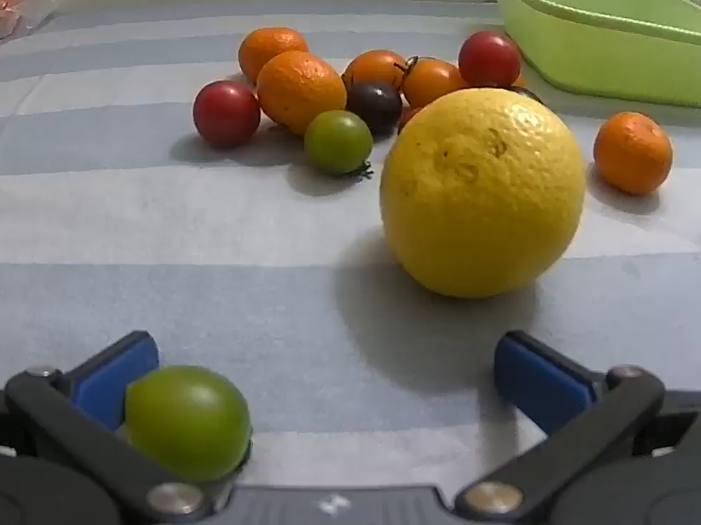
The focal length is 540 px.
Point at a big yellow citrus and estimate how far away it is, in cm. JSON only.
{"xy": [484, 192], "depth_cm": 13.4}
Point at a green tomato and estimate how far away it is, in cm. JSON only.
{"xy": [188, 421], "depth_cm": 10.7}
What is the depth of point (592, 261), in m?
0.189
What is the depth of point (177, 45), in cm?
36.8
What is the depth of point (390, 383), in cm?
15.0
